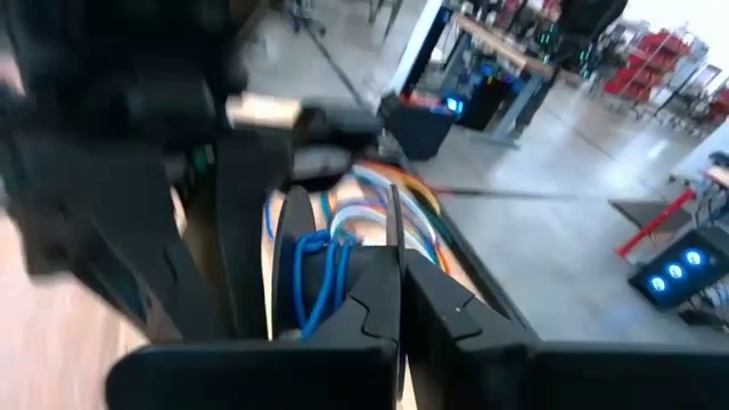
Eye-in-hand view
Query: does pixel (436, 75) exceed 7 m in distance from the camera
(Y/N)
Result: N
Query: Pixel (354, 65) — depth?
Result: That's 3.42 m.
Query: Length of the straight line joining pixel (354, 65) and pixel (606, 188)?
Result: ~2.65 m
Query: For this photo, is pixel (24, 218) or pixel (453, 71) closer to the camera?
Result: pixel (24, 218)
Query: Along the viewing direction, how far away is pixel (27, 268)?
Result: I'd say 0.10 m.
Query: Identify the one closer to the camera: pixel (606, 188) or pixel (222, 253).
Result: Pixel (222, 253) sits closer.
